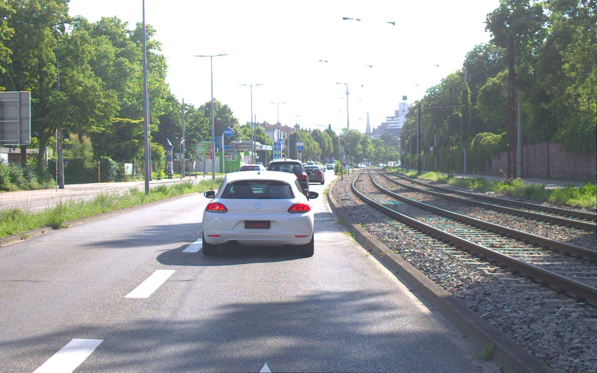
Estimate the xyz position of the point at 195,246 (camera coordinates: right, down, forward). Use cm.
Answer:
(-172, 107, 1810)

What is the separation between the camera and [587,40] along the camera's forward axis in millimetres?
51141

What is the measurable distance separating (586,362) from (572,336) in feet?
2.80

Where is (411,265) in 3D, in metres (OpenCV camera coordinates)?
(1.48, 1.06, 13.69)

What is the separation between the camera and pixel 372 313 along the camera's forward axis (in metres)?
10.2

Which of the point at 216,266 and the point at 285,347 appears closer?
the point at 285,347

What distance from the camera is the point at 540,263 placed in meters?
13.8

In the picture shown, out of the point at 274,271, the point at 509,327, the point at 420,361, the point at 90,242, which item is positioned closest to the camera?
the point at 420,361

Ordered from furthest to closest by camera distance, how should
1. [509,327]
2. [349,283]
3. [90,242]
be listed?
[90,242] > [349,283] > [509,327]

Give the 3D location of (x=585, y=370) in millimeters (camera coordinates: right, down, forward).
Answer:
(1826, 1183, 6739)

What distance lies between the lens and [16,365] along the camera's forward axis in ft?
25.1

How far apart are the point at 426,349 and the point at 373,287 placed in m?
4.08

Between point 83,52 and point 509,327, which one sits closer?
point 509,327

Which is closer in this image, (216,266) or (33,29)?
(216,266)

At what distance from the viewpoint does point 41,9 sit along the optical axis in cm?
7483

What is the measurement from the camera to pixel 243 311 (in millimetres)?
10359

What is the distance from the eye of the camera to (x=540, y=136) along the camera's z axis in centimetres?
7122

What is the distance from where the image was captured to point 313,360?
7.90m

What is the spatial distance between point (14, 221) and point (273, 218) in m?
7.62

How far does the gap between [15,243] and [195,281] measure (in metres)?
6.43

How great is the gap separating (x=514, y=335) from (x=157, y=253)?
9.47 m

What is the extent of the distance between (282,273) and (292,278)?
0.69 metres

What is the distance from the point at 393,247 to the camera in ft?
53.2
